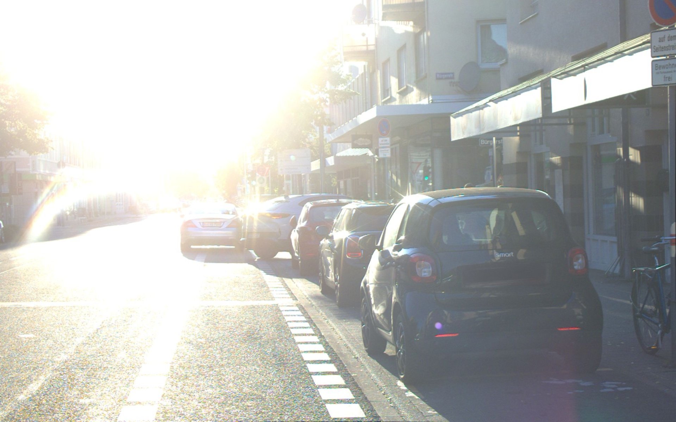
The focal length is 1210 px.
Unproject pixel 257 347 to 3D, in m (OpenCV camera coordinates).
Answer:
(-0.80, 1.43, 12.32)

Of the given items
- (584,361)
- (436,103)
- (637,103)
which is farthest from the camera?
(436,103)

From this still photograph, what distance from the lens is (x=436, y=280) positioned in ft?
31.3

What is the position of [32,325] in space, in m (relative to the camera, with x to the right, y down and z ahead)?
(-3.58, 1.40, 14.26)

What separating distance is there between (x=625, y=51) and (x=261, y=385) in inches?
375

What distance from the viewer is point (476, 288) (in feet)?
31.2

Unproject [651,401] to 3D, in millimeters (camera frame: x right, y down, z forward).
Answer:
(2288, 1404, 8737)

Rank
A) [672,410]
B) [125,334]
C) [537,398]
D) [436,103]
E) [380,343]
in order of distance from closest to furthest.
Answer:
1. [672,410]
2. [537,398]
3. [380,343]
4. [125,334]
5. [436,103]

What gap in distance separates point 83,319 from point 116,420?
6.70 m

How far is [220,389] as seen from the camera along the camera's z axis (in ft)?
32.2

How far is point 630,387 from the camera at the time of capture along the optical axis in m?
9.38

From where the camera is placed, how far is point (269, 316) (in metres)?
15.5

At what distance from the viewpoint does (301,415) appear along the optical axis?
856 cm

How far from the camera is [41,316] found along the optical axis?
50.6 ft

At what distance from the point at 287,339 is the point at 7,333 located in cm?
317

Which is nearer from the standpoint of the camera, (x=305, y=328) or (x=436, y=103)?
(x=305, y=328)

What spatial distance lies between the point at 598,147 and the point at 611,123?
2.45 feet

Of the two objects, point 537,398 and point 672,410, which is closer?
point 672,410

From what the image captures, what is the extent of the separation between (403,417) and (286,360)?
9.77 ft

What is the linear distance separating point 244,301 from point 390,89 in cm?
3011

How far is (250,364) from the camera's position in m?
11.1

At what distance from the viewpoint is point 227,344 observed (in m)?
12.6

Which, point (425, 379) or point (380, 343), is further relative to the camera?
point (380, 343)
